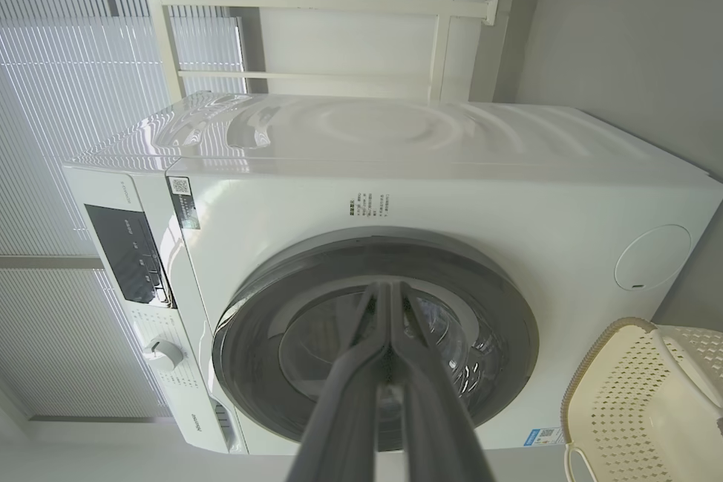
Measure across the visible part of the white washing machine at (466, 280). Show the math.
Real size ≈ 74.4 cm
Opposite edges: (108, 270), (669, 286)
Apparent size = √((669 − 108)² + (286 − 270)²) = 561 px
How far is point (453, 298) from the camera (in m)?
0.450
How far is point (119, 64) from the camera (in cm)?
102.5
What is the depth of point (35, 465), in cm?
146.1
